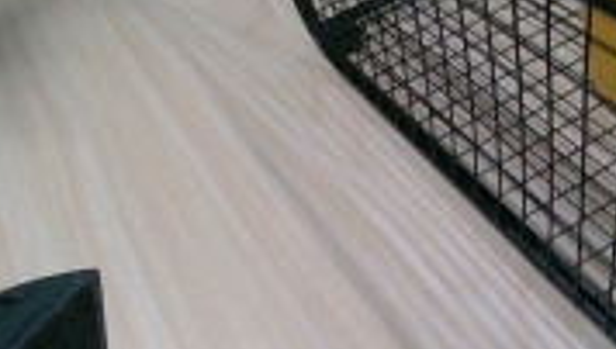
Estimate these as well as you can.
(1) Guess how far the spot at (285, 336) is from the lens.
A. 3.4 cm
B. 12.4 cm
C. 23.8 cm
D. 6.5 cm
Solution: C.
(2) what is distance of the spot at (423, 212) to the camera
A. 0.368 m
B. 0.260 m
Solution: B.
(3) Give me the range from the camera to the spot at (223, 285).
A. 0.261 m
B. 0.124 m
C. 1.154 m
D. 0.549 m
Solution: A.
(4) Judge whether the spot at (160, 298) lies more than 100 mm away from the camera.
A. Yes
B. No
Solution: A.
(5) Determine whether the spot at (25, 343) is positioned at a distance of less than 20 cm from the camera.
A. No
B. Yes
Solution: B.
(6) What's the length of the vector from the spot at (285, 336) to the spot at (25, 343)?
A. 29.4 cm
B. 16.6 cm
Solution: B.
